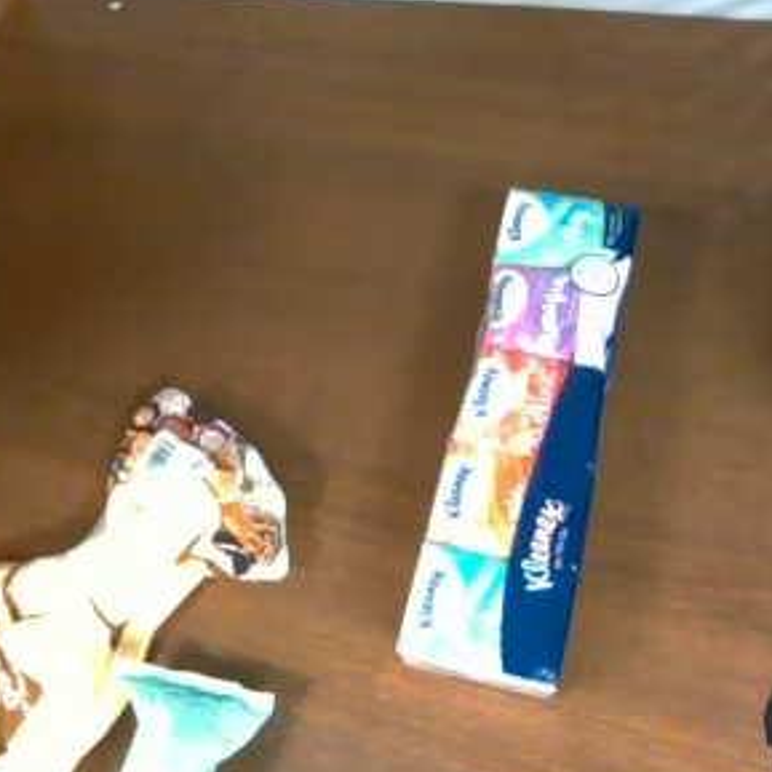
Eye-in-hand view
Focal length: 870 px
Which side of the image would the teal packet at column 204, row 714 move toward on its way to the long tissue pack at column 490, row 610, the left or the right? right
From this view, does the long tissue pack appear narrower than 2in? (Y/N) N
